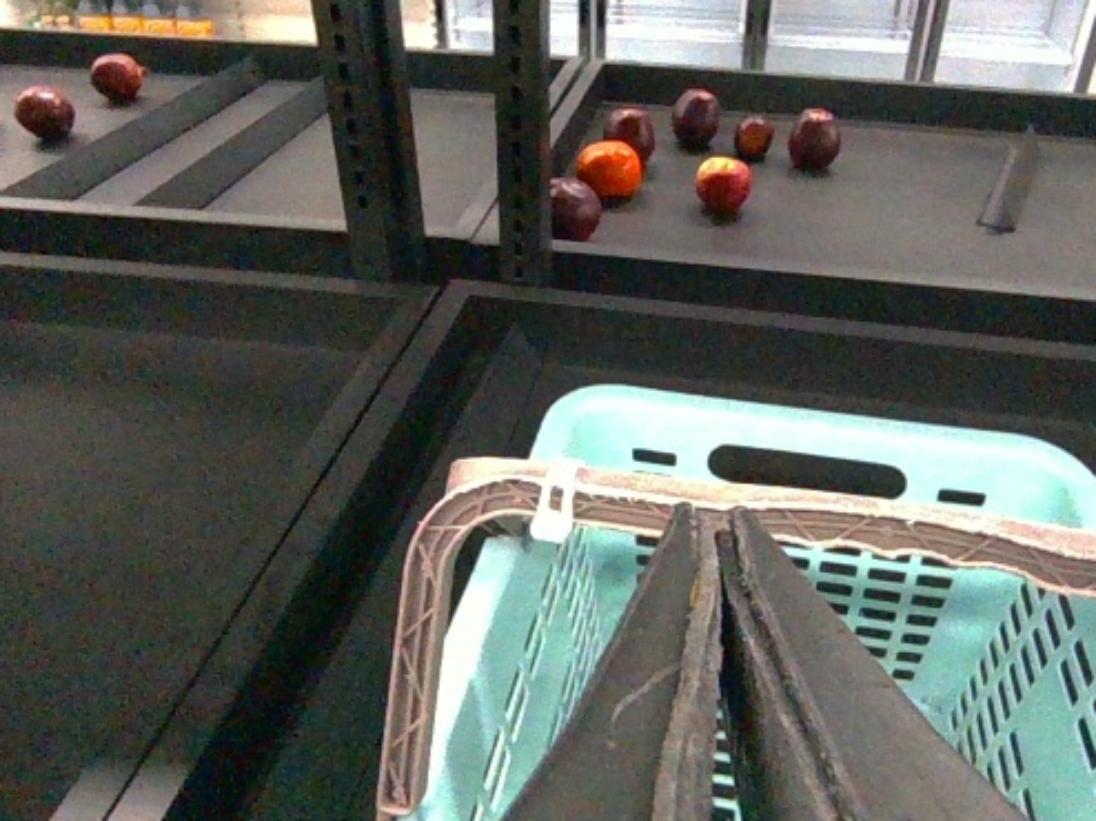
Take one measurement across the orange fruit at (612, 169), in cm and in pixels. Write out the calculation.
Physical size ≈ 8.9 cm
Edges: (588, 146), (634, 191)
Size in pixels = √((634 - 588)² + (191 - 146)²) = 64 px
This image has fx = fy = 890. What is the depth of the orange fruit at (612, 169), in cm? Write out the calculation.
Depth = focal length × physical size / size in pixels = 890 × 8.9 / 64 = 123.8 cm
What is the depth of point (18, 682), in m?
0.56
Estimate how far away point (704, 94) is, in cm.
144.9
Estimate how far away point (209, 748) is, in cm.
45.4
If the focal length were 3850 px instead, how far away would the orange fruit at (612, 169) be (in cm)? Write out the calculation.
Depth = focal length × physical size / size in pixels = 3850 × 8.9 / 64 = 535.4 cm
